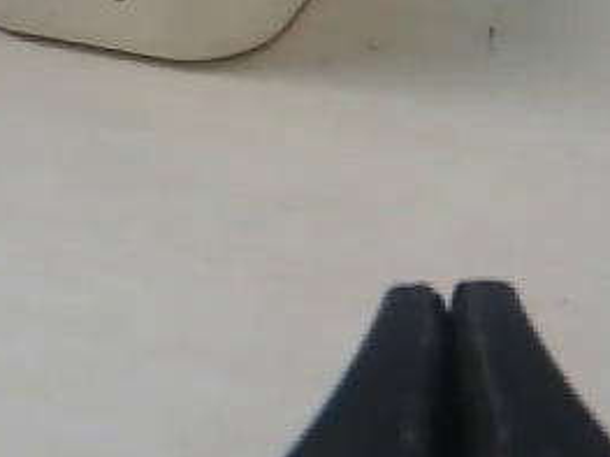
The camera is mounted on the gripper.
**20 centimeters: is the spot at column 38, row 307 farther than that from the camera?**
Yes

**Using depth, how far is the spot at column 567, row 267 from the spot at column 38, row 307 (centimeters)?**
About 17.5 centimeters

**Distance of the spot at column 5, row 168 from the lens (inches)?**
About 17.7 inches

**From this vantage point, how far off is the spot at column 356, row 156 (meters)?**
About 0.448 meters

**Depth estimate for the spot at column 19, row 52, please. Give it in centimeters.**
About 51.1 centimeters

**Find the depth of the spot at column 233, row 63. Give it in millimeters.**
About 501 millimeters

